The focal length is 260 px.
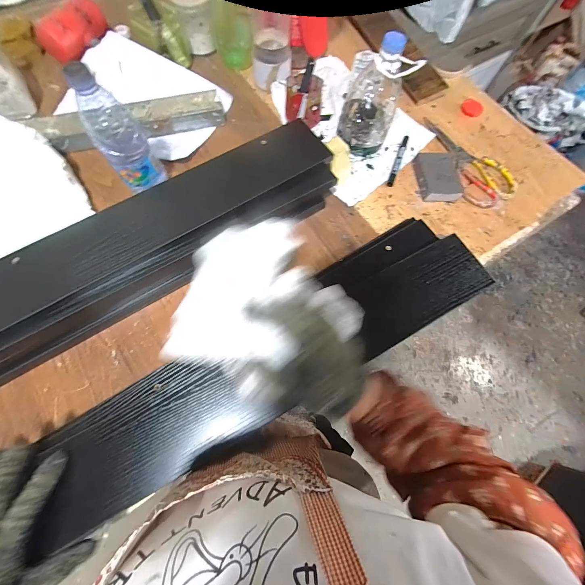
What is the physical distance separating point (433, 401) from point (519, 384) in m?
0.422

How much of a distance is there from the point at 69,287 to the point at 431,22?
1396 mm

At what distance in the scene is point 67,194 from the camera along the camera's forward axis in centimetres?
43.2

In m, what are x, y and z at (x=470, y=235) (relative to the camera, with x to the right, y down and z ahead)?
(0.332, -0.106, 0.488)

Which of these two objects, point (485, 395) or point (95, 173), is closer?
point (95, 173)

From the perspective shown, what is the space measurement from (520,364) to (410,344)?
1.743 feet

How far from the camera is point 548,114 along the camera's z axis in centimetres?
122.3

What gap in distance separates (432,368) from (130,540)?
4.226 feet

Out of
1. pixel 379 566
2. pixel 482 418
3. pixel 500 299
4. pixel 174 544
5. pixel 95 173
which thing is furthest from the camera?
pixel 500 299

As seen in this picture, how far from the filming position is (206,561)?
177 millimetres

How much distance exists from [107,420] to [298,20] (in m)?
0.756

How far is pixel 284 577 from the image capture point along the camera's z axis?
0.163 meters

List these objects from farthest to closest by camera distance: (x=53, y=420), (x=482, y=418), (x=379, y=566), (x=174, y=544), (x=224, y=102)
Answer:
1. (x=482, y=418)
2. (x=224, y=102)
3. (x=53, y=420)
4. (x=174, y=544)
5. (x=379, y=566)

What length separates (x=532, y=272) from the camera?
138.1 centimetres

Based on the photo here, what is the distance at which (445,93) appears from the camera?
59.3cm

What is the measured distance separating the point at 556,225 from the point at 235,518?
92.35 inches

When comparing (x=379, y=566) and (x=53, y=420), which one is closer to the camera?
(x=379, y=566)

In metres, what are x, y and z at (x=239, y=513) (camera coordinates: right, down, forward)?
(-0.041, 0.168, 0.198)

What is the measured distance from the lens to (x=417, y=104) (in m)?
0.580

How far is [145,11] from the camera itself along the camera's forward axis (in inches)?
19.69

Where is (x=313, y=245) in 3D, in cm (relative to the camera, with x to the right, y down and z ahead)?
(3.7, -8.4, 46.2)

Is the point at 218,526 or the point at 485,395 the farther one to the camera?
the point at 485,395

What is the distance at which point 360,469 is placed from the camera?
34.2 centimetres
